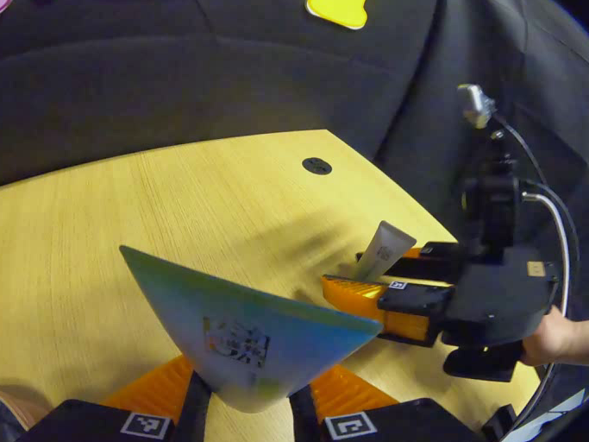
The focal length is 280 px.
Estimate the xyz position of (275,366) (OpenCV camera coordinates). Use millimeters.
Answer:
(-4, 45, 66)

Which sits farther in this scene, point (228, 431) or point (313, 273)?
point (313, 273)

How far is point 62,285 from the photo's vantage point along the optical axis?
207mm

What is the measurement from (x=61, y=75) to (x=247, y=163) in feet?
1.052

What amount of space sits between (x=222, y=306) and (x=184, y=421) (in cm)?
5.4

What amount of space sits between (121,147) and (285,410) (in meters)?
0.447

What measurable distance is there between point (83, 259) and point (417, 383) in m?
0.401

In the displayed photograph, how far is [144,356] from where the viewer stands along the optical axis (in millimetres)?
190

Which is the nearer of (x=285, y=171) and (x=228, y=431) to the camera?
(x=228, y=431)

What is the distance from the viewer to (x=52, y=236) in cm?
24.4

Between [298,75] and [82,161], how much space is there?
1.300 ft

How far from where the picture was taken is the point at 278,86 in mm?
423

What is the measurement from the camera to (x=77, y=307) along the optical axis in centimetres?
19.8

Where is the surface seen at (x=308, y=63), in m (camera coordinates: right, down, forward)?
(0.036, -0.306, 0.405)

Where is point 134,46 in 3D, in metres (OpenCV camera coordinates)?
(-0.185, -0.252, 0.234)

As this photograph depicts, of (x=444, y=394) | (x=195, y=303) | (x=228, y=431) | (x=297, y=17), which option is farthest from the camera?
(x=297, y=17)

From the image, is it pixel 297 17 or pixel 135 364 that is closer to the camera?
pixel 135 364

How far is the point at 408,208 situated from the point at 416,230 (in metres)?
0.063

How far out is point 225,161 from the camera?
0.420 metres

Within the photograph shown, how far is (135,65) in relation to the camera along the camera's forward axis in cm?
25.8

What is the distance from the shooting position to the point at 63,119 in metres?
0.250

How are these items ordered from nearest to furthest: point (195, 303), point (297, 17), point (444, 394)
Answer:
point (195, 303) → point (444, 394) → point (297, 17)

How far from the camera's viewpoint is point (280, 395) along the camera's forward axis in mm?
81
